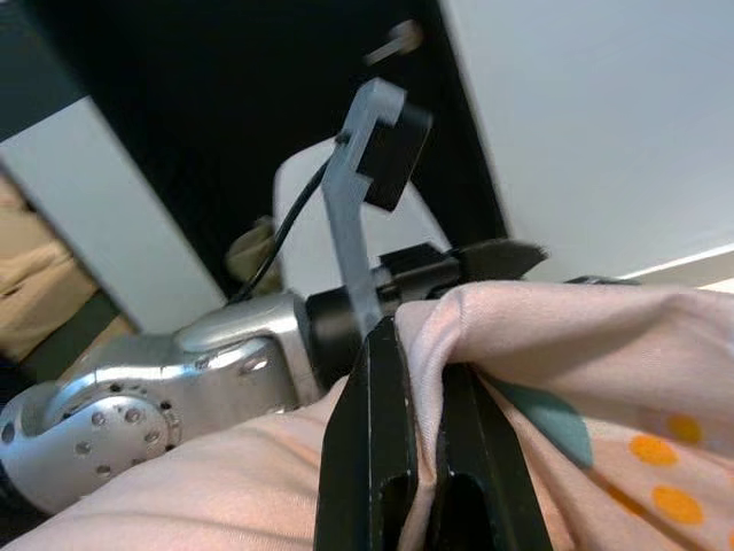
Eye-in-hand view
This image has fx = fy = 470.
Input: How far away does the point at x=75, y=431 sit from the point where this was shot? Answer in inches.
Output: 8.4
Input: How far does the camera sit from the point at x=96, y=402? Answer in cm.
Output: 21.1
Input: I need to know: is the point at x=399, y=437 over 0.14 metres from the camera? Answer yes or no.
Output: No
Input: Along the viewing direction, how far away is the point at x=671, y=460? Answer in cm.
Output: 7.9
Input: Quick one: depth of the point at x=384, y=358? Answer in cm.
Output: 7.8
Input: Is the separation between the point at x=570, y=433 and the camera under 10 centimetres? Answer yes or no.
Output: Yes
